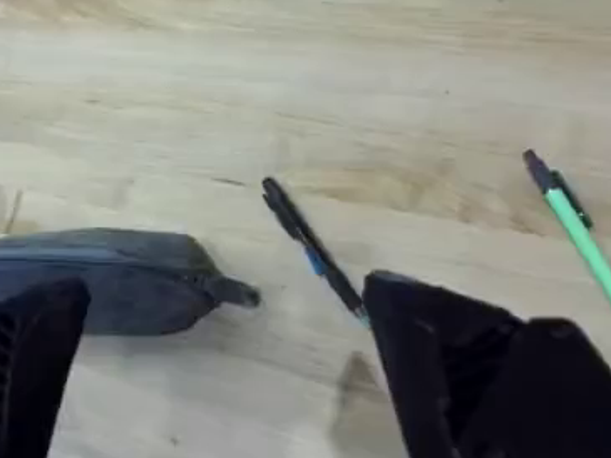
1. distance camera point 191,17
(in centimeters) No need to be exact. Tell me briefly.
About 57 centimetres from the camera.
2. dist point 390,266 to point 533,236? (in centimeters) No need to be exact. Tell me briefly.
roughly 9 centimetres
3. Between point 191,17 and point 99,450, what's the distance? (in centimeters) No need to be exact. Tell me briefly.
Somewhere around 39 centimetres.
